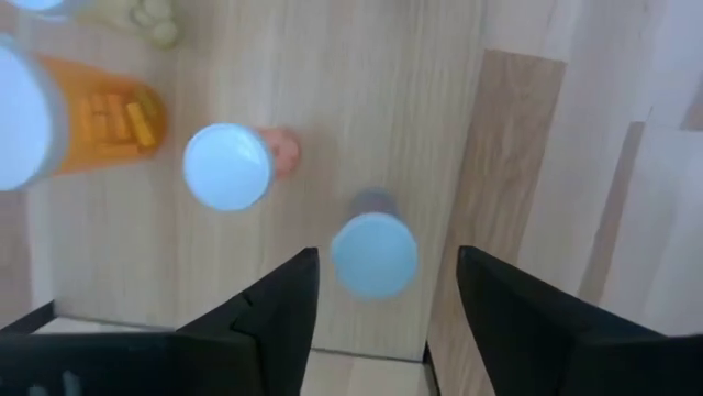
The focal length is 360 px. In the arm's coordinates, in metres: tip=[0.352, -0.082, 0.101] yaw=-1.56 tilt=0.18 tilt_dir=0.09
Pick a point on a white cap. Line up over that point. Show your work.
White cap: pixel (227, 158)
Going straight down, the gripper lands at: (387, 262)
Offset right in the image ≈ -0.048 m
Offset up in the image ≈ 0.033 m
Image right, in the arm's axes = (cos(yaw), sin(yaw)) = (cos(-1.56), sin(-1.56)) = (0.011, -1.000)
Image up, in the arm's axes = (-sin(yaw), cos(yaw)) = (1.000, 0.011)
Move = offset right × image right + offset up × image up = -0.048 × (0.011, -1.000) + 0.033 × (1.000, 0.011) = (0.032, 0.048) m
Target = tip + move = (0.352, -0.082) + (0.032, 0.048) = (0.384, -0.034) m
Length of the move = √(0.032² + 0.048²) = 0.058 m
Lined up to begin with (within 0.02 m)? 0.058 ≥ 0.02, so no
